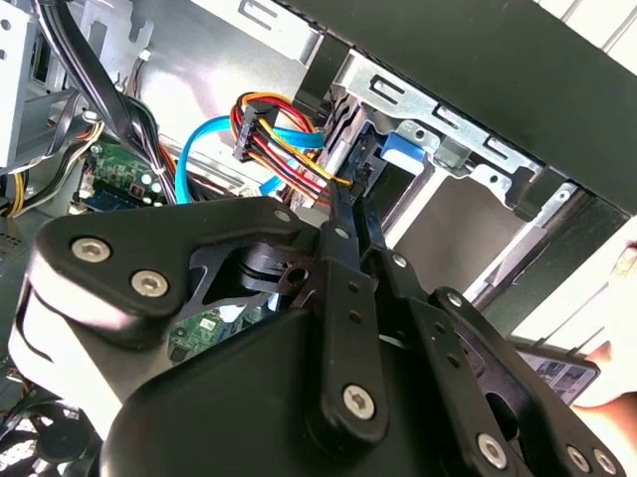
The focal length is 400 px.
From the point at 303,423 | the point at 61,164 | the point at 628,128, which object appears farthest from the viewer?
the point at 61,164

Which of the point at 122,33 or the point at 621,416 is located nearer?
the point at 122,33

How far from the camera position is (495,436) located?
0.07m

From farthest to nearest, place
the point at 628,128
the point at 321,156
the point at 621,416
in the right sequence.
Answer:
the point at 621,416 → the point at 321,156 → the point at 628,128

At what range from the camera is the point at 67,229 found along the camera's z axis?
0.239ft

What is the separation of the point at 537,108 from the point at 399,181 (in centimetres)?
5.6

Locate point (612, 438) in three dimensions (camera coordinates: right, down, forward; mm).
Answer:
(364, 250, 481)

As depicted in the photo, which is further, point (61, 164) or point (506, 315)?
point (61, 164)

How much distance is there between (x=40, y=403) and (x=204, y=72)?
317 mm

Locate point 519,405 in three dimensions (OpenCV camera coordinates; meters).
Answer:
(0.047, 0.040, 0.091)

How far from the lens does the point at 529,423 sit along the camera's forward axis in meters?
0.09

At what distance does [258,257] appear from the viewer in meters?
0.11

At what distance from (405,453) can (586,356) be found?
45.6 cm

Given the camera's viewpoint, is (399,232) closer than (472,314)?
No

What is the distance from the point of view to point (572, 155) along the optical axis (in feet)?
0.44

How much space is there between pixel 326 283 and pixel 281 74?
237mm

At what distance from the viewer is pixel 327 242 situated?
4.60 inches

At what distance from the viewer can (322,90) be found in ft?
0.42

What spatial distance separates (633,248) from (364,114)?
0.32 m

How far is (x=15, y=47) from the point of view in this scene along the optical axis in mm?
132

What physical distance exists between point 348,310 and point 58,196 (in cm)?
33.9

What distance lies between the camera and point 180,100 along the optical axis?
298 mm

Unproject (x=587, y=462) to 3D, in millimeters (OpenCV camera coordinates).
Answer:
(53, 45, 77)
